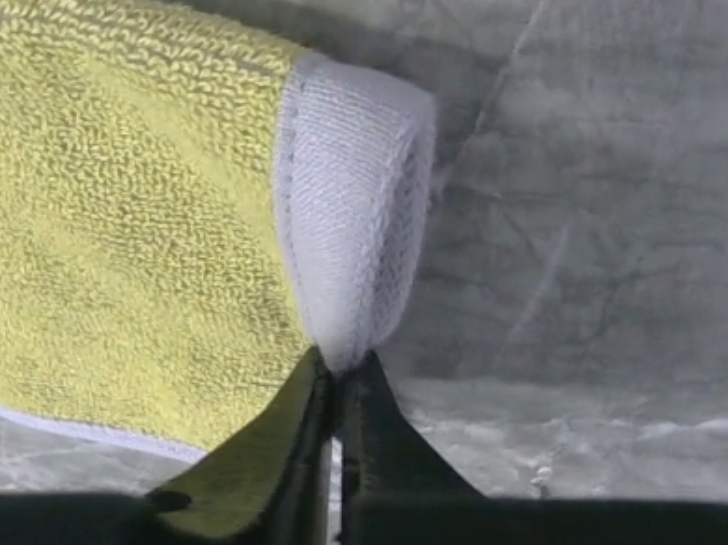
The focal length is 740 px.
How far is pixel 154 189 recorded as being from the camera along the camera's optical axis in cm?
12.3

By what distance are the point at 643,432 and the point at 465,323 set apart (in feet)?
0.146

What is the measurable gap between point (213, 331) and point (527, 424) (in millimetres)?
68

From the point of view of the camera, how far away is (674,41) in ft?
0.295

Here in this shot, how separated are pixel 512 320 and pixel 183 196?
6.1 cm

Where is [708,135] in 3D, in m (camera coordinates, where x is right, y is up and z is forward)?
(0.046, 0.018, 0.097)

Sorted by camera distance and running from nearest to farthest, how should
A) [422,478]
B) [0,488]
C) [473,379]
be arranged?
[422,478] → [473,379] → [0,488]

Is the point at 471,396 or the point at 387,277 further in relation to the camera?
the point at 471,396

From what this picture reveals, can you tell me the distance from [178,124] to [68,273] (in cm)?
5.2

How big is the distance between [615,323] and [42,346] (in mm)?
122

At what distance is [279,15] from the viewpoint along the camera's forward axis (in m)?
0.100

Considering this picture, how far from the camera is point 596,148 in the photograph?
10.3 centimetres

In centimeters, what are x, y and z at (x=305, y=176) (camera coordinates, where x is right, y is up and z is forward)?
(-0.8, 1.4, 10.5)

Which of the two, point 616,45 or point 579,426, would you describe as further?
point 579,426

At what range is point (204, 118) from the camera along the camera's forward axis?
0.106 meters

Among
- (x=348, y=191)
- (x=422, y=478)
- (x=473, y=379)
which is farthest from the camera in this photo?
(x=473, y=379)

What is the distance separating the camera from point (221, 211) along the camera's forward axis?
4.80 inches

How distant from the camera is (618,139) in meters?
0.101

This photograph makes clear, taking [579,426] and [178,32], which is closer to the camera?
[178,32]

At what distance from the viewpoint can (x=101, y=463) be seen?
0.220 m

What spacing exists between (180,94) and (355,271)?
0.119 ft

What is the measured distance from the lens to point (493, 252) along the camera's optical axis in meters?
0.122

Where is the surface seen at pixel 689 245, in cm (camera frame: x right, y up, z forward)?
(5.0, 0.4, 11.1)
